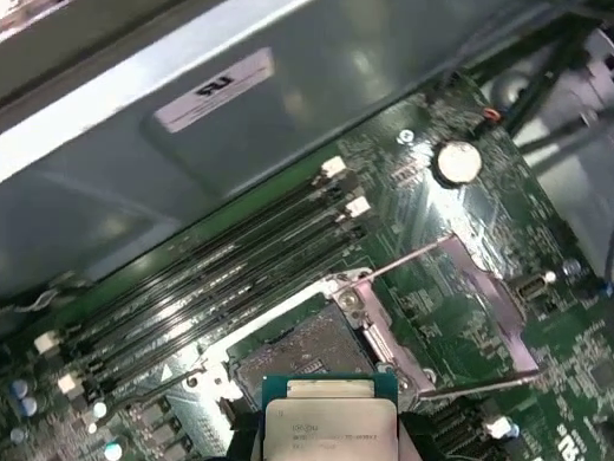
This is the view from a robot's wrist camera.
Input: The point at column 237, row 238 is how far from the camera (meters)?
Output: Looks like 0.220 m.
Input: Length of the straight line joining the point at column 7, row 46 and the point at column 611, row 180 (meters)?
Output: Straight line: 0.265 m.
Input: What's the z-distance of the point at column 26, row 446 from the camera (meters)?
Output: The depth is 0.213 m.
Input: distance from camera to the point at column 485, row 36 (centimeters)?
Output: Close to 21.6 cm.
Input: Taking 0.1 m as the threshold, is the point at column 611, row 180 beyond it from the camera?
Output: Yes
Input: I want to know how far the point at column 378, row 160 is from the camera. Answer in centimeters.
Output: 22.7 cm from the camera.
